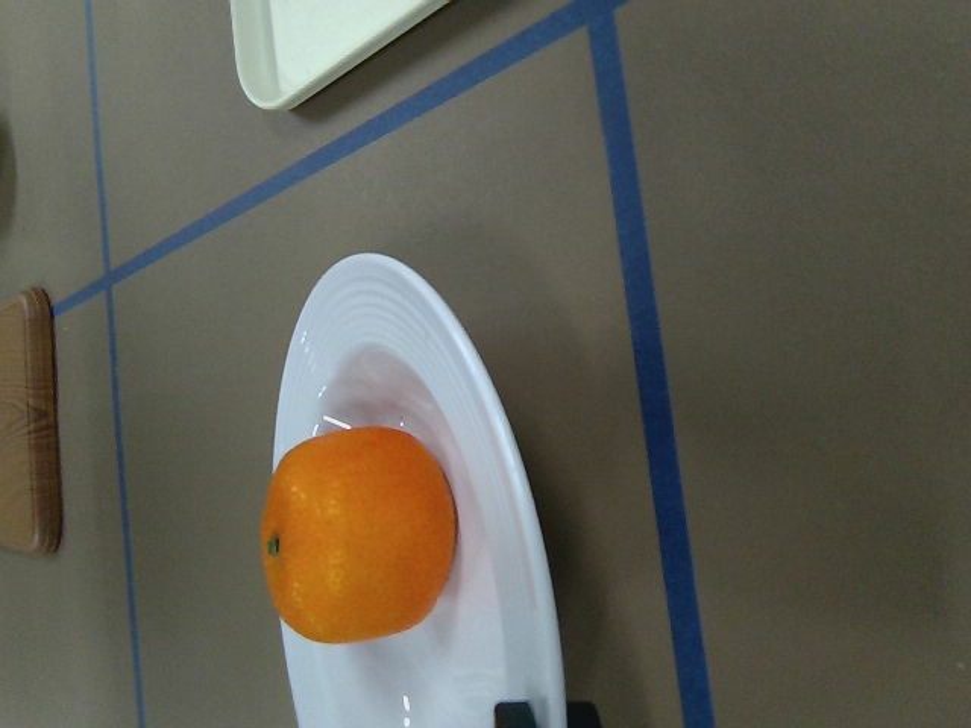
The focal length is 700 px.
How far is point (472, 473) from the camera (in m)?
0.17
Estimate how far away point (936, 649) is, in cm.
16.8
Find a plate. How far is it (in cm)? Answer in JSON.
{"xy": [380, 355], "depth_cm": 22.7}
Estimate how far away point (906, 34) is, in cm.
17.1
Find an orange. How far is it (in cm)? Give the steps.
Pixel: (358, 516)
Opposite edges: (344, 431), (372, 637)
Size in pixels = √((372 - 344)² + (637 - 431)²) = 208 px
Real size ≈ 6.4 cm
Depth = focal length · real size / size in pixels = 700 · 6.4 / 208 = 21.5 cm
